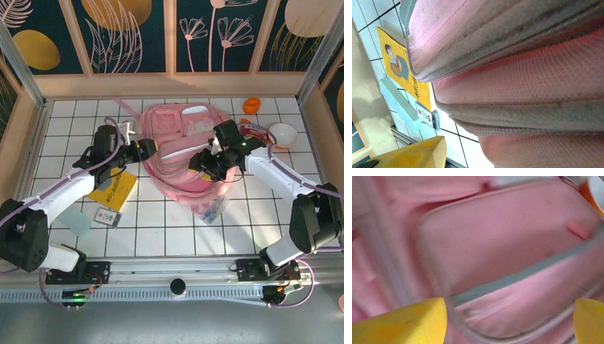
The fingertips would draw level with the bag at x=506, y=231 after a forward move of 5.7in.
